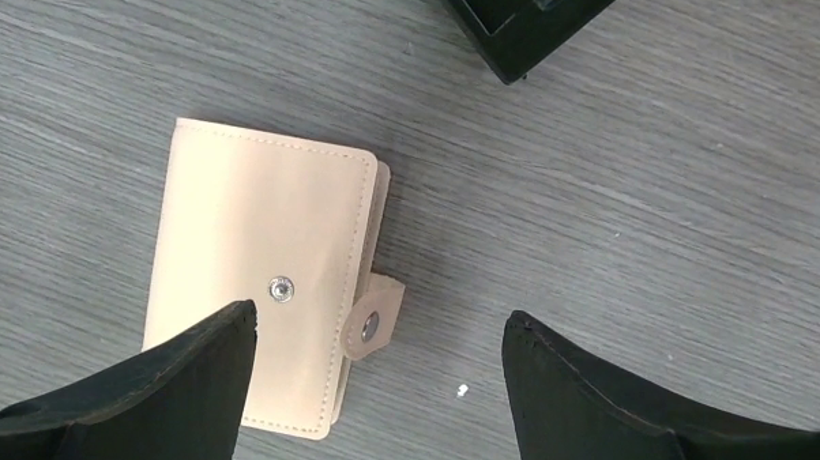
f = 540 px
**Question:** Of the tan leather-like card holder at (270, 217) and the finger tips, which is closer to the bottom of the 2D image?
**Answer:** The finger tips

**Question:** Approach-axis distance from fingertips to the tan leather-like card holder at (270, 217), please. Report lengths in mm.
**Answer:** 44

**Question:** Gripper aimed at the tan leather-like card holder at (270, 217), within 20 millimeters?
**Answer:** No

